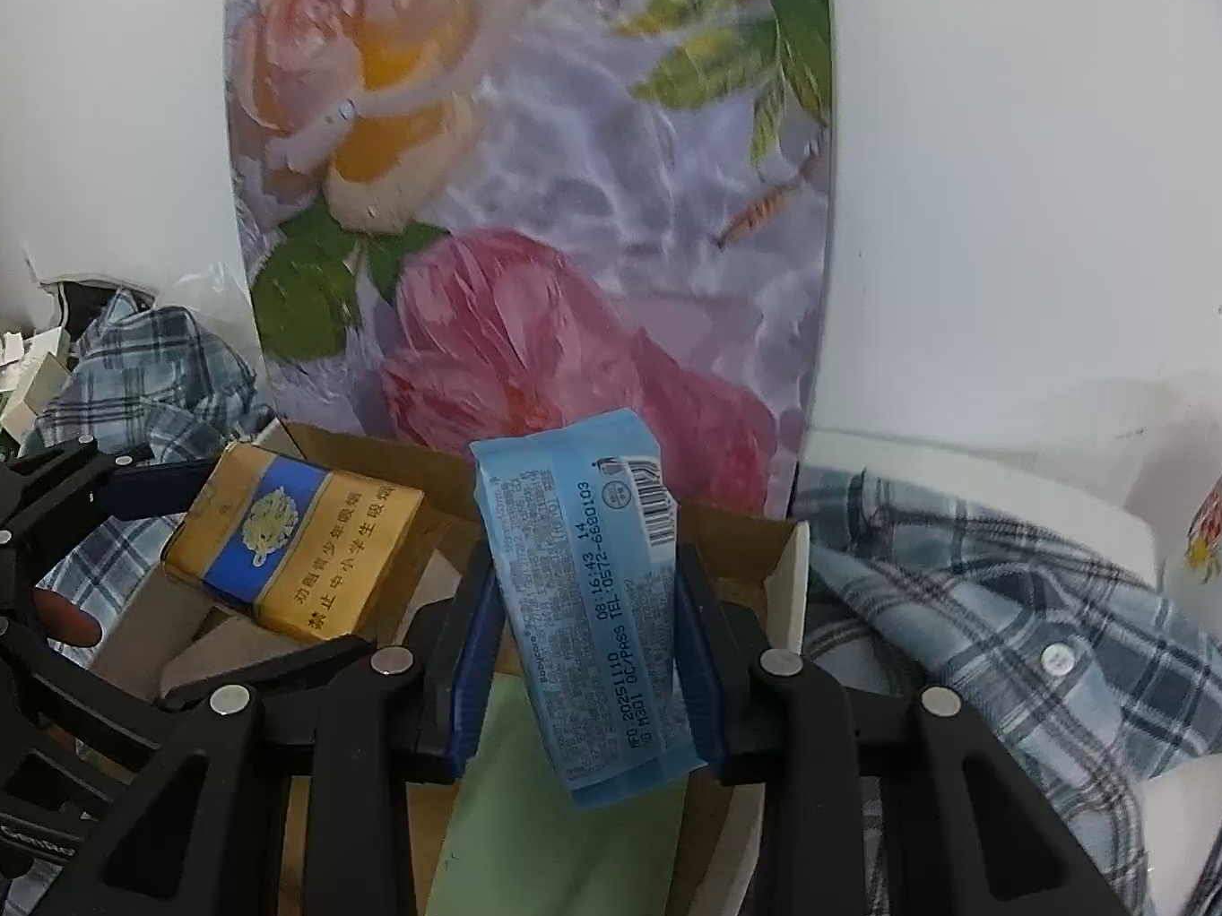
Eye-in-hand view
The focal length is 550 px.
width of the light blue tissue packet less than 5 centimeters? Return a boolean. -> true
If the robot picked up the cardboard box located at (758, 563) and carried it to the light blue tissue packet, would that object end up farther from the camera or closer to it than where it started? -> closer
